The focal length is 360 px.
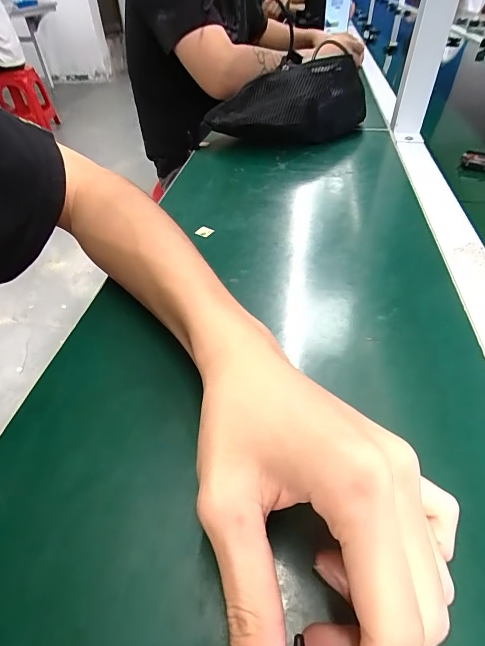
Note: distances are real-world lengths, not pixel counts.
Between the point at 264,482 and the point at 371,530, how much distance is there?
41mm

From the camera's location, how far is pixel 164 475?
195mm

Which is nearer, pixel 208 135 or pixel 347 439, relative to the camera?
pixel 347 439

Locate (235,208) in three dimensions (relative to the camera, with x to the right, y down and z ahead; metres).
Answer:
(-0.008, -0.128, 0.401)

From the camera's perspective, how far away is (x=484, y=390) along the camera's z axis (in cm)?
22.5

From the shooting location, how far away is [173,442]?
209 mm

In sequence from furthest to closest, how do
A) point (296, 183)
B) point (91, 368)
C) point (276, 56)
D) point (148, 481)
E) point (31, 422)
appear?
point (276, 56) > point (296, 183) > point (91, 368) > point (31, 422) > point (148, 481)

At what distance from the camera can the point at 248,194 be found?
43.2cm

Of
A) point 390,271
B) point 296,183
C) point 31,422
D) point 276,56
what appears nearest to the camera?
point 31,422

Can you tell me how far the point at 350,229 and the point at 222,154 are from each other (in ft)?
0.843

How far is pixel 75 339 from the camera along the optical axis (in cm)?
26.9

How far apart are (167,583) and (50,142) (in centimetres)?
33.3

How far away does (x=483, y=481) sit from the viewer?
0.187 m

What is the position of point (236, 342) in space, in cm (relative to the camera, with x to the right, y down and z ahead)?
(-0.3, 1.1, 19.0)

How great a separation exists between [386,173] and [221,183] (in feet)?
0.703

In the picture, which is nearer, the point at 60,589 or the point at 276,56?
the point at 60,589

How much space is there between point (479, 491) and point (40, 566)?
0.711 ft

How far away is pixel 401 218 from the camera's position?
1.248 feet

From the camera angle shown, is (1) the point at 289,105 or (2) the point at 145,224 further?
(1) the point at 289,105

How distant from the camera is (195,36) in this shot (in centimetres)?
73.8

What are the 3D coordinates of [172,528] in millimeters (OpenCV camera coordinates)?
(-34, 101, 176)

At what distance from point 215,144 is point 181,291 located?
0.429 m

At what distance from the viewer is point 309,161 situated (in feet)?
1.633
